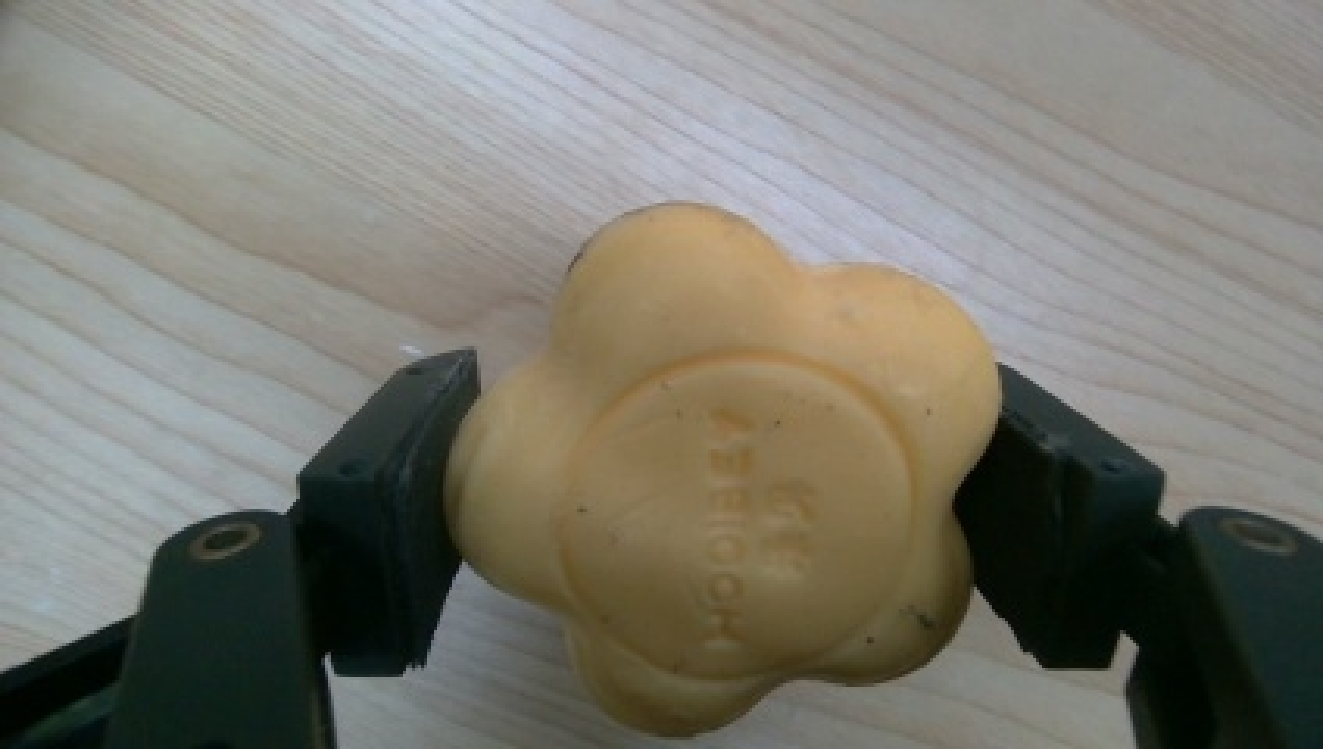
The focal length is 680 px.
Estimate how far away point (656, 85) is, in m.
0.119
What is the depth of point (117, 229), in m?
0.124
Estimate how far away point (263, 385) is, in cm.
12.6
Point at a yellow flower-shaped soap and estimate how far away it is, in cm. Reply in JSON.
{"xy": [709, 466], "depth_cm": 6.5}
